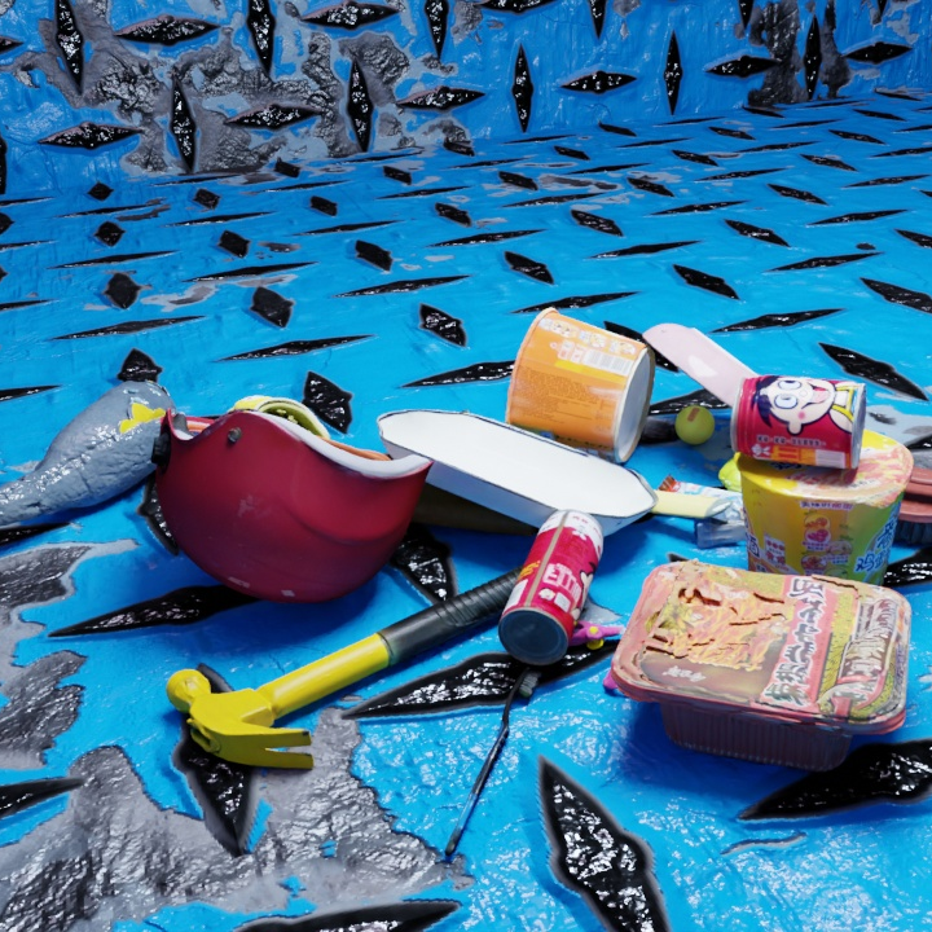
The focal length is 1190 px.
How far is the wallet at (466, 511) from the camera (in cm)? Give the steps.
Edges: (414, 509), (536, 529)
True size ≈ 11.6 cm
Apparent size = √((536 - 414)² + (529 - 509)²) = 124 px
Distance = focal length × true size / apparent size = 1190 × 11.6 / 124 = 111.3 cm
